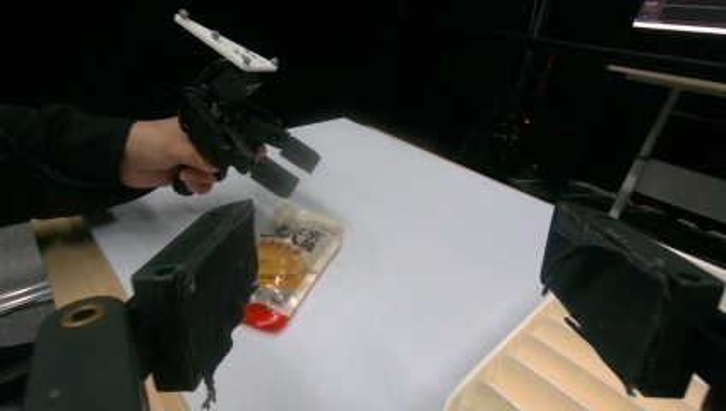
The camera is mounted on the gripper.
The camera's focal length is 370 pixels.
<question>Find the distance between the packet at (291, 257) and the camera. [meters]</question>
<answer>0.352 m</answer>
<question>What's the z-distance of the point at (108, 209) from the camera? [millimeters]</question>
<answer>429 mm</answer>
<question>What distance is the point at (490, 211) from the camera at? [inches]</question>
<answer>19.9 in</answer>
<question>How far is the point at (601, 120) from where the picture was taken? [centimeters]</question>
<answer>182.5 cm</answer>
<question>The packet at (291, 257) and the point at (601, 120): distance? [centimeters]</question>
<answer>198.7 cm</answer>
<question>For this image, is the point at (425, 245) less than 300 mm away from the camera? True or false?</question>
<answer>False</answer>
